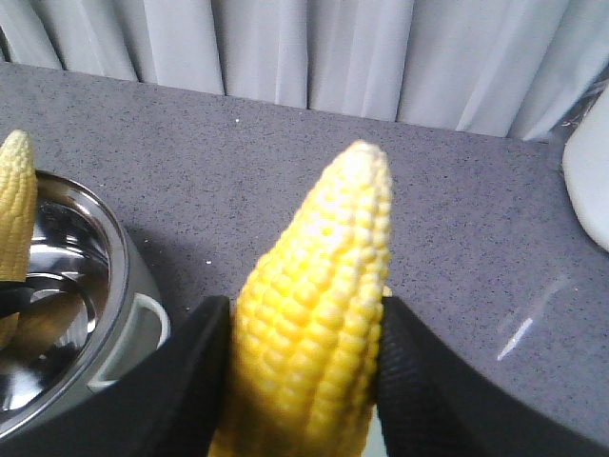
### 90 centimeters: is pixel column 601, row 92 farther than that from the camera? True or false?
false

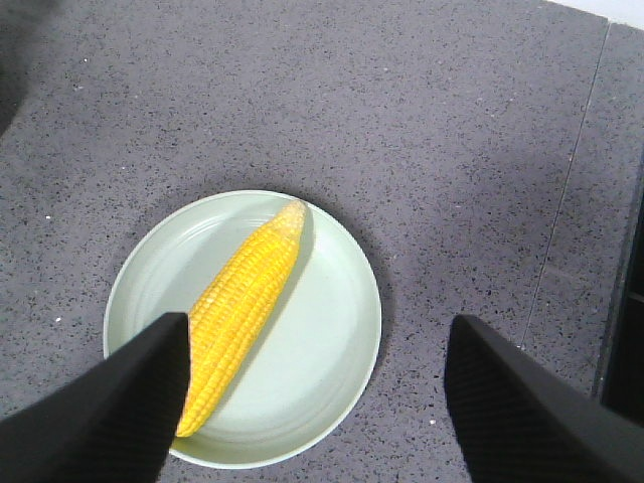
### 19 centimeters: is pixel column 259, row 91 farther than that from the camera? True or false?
true

